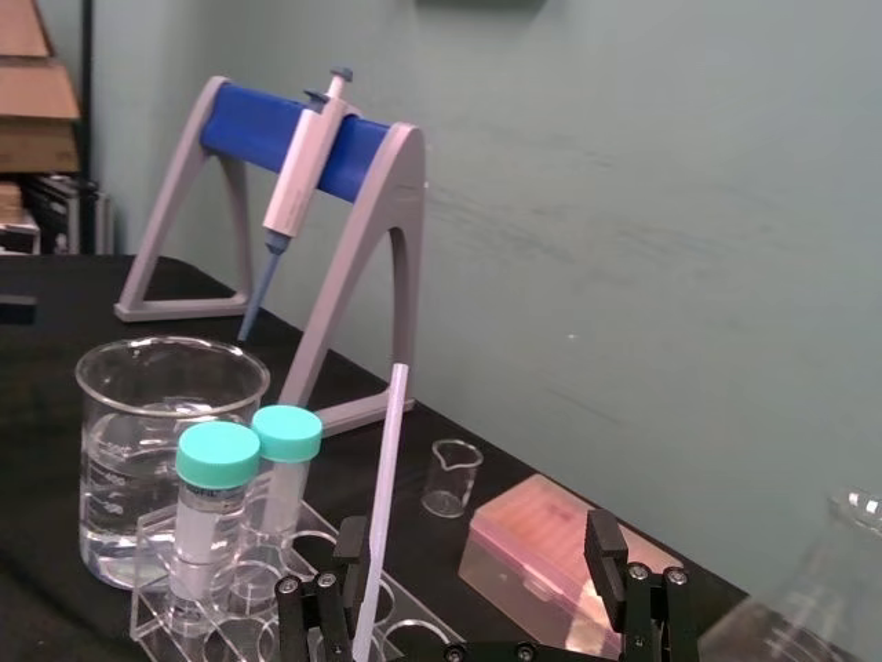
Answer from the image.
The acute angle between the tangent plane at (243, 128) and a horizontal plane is 77°.
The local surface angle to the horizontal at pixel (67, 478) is 0°.
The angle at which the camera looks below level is 18°.
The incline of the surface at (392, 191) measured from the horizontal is 89°.
